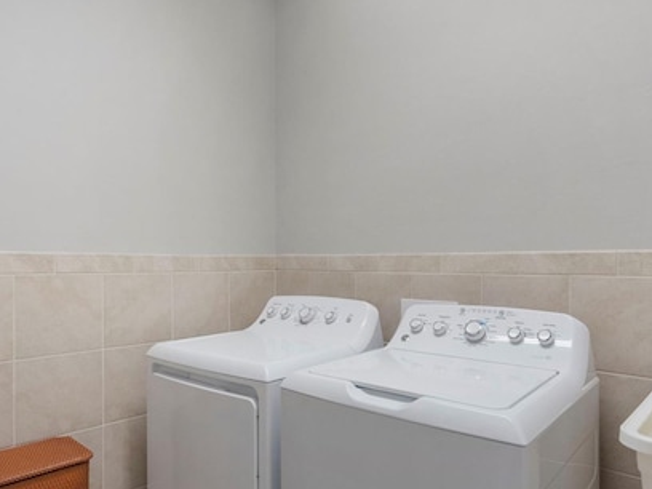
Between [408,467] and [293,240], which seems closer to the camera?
[408,467]

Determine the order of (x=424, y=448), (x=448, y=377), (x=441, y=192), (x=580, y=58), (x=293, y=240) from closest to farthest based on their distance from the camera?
(x=424, y=448)
(x=448, y=377)
(x=580, y=58)
(x=441, y=192)
(x=293, y=240)

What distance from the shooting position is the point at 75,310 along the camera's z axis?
1.57m

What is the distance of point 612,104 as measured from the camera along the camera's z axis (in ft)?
4.36

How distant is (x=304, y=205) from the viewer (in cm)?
216

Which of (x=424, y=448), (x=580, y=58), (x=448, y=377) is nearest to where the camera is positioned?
(x=424, y=448)

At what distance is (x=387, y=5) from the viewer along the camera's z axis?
6.18ft

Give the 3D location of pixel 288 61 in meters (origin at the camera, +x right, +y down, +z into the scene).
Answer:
(-0.18, -0.90, 2.29)

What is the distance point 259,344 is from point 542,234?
1.00 m

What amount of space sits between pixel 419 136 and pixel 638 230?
81 cm

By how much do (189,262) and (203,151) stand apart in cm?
50

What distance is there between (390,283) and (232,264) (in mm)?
744

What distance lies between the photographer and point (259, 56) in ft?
7.51

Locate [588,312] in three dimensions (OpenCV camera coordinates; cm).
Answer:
(79, 21, 134)

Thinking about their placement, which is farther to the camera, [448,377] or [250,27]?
[250,27]

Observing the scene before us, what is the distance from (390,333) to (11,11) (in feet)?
5.54

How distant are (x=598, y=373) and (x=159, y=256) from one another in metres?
1.59

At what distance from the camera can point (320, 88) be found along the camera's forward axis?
212 cm

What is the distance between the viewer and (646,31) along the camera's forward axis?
4.19ft

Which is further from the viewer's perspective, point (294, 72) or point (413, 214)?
point (294, 72)

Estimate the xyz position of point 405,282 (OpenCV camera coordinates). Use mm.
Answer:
(312, 151, 1765)

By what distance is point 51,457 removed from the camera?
4.31 feet

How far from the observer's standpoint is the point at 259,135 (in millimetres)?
2267
